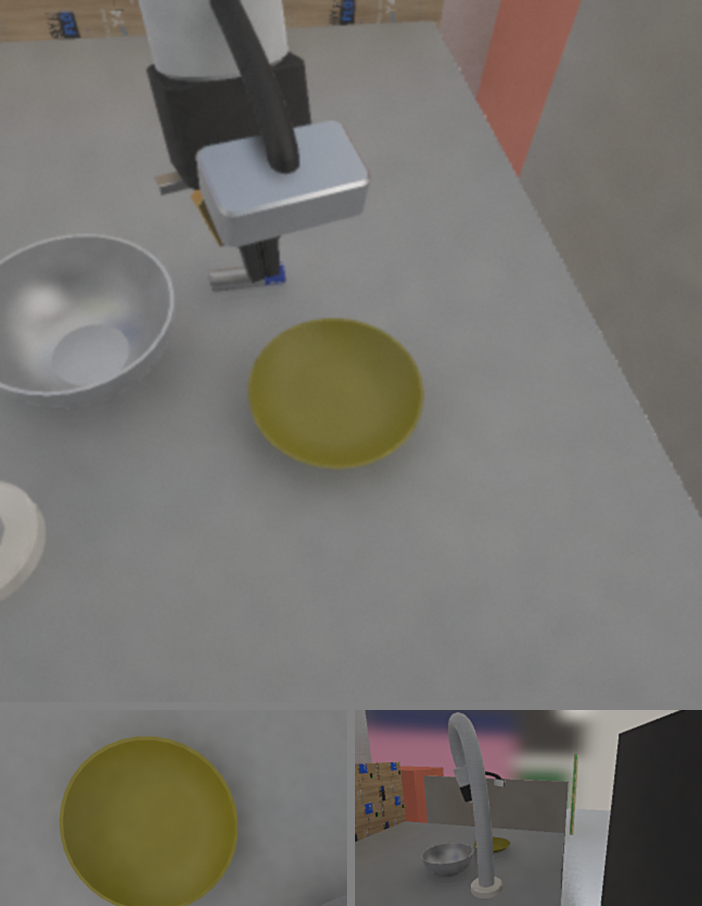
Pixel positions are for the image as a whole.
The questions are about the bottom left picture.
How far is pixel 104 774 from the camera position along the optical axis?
0.268m

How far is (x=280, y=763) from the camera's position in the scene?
0.260m

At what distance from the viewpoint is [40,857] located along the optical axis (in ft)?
0.972

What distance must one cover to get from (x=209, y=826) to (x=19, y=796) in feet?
0.563

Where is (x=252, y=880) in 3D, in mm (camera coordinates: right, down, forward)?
(73, 68, 271)

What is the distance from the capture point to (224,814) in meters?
0.253

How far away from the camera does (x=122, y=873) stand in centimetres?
27.7

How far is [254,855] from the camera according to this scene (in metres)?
0.269

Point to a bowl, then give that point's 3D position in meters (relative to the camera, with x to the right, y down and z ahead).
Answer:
[148, 824], at (-0.021, 0.015, 0.276)

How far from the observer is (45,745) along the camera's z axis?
0.943ft

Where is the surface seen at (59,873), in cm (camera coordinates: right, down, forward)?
(-10.4, 6.2, 29.5)

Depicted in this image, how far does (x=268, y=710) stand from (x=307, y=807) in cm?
9.1

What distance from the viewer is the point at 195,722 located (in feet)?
0.879

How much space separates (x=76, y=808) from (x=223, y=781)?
4.91 inches
